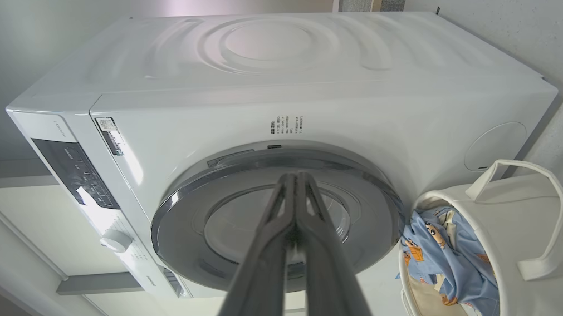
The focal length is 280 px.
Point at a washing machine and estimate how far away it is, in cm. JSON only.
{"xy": [195, 105], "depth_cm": 38.2}
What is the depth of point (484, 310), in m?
0.44
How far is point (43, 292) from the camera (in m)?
1.72
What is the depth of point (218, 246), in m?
0.61
